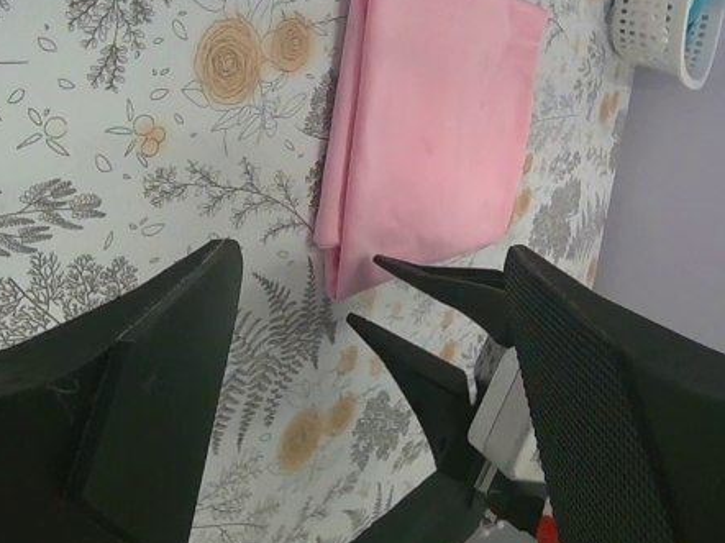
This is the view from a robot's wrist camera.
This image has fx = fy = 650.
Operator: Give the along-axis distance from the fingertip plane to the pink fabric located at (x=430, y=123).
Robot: 0.21 meters or so.
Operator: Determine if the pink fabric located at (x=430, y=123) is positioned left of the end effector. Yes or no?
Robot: No.
